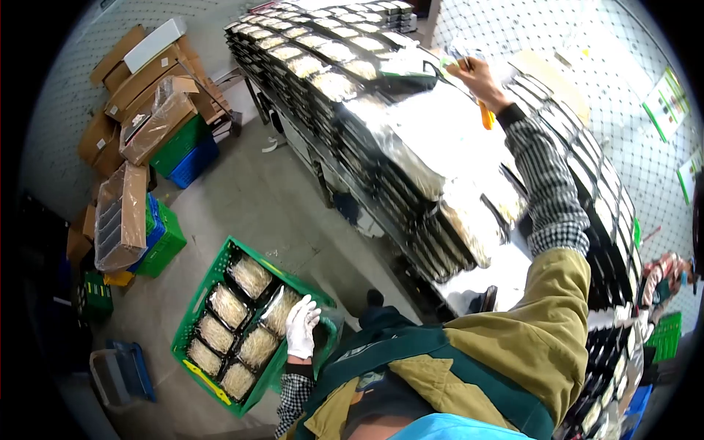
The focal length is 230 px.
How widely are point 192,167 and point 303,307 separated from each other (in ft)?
6.39

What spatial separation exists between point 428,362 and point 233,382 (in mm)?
832

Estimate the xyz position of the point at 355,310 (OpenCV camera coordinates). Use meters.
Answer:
(-0.055, 0.557, 1.376)

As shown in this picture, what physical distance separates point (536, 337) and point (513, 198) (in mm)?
414

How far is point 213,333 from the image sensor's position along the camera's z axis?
660mm

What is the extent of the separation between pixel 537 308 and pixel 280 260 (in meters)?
1.55

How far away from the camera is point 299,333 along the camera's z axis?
428 mm

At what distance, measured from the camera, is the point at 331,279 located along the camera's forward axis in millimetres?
1471

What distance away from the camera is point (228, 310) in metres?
0.70

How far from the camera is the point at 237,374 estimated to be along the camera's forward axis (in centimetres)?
62.4

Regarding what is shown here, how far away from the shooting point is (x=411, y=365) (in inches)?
8.83

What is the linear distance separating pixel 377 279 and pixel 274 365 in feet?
3.02

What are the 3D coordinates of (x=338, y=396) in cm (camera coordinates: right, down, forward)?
(-3.1, 21.1, 21.7)

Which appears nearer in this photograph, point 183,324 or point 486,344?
point 486,344

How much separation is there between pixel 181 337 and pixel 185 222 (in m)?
1.45

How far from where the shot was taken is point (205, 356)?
0.62m

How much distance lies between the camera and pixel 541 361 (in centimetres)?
13.1

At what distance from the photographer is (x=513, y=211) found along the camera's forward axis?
18.11 inches

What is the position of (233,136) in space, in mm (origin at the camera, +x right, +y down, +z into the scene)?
(-1308, -862, 1878)
